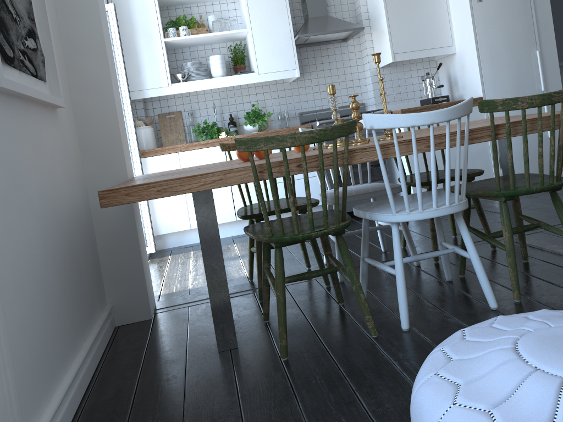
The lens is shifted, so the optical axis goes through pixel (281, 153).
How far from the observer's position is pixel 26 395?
1.31 metres

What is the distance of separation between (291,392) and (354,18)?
13.5ft

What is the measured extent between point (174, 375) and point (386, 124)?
121cm

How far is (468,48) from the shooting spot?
438 cm

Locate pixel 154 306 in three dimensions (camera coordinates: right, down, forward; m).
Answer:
(-0.68, 0.82, 2.59)

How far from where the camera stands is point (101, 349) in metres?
2.07

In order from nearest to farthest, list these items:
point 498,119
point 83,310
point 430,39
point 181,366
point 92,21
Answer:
point 181,366
point 83,310
point 92,21
point 498,119
point 430,39

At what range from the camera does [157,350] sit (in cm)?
203

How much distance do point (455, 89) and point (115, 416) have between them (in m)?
4.13

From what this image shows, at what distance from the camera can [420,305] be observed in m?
2.07

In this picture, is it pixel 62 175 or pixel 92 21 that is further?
pixel 92 21

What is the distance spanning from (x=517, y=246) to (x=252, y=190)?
2.24 metres

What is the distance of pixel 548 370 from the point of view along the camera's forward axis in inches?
29.4

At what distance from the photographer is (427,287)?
7.47 ft

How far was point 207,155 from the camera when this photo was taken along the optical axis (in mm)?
4209

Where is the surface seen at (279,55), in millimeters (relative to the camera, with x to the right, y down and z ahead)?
(-18, -895, 4442)

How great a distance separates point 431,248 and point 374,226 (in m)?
0.91

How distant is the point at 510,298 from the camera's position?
6.55 ft

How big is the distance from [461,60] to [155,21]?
282 centimetres

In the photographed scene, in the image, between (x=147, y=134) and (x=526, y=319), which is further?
(x=147, y=134)

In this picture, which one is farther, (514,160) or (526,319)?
(514,160)

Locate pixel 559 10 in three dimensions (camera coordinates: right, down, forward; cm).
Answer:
(354, -182, 617)

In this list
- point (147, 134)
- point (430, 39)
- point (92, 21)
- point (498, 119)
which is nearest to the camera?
point (92, 21)
